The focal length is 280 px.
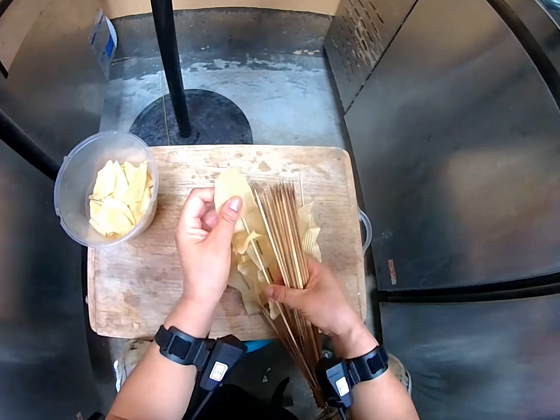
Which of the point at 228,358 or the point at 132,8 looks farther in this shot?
the point at 132,8

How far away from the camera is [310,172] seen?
1.650ft

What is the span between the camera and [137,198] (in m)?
0.377

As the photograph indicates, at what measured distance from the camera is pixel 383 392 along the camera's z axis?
27.1 cm

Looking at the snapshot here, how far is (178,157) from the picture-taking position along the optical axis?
46.1 cm

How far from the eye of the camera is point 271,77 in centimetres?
99.8

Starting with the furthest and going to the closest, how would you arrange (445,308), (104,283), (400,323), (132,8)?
(132,8) > (400,323) > (445,308) > (104,283)

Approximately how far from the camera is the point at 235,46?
91.2 centimetres

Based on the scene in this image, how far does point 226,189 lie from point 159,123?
2.151 ft

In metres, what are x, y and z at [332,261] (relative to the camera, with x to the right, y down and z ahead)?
(0.091, 0.089, 0.470)

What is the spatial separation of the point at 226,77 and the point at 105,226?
2.631ft

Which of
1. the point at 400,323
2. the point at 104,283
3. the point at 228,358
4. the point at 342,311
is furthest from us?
the point at 400,323

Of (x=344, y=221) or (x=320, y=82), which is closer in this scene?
(x=344, y=221)

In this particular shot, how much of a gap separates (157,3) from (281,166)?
37.2cm

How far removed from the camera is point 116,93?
0.807m

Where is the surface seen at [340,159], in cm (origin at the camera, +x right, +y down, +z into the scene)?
(11.6, -9.7, 52.2)

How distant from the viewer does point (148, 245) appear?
41.9cm

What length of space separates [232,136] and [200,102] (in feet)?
0.553

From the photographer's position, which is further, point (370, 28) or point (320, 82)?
point (320, 82)

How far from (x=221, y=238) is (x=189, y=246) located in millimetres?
35

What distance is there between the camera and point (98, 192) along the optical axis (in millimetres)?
385

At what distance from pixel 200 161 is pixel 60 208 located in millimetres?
253

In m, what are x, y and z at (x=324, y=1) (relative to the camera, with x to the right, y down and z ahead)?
(0.166, -0.743, 0.780)
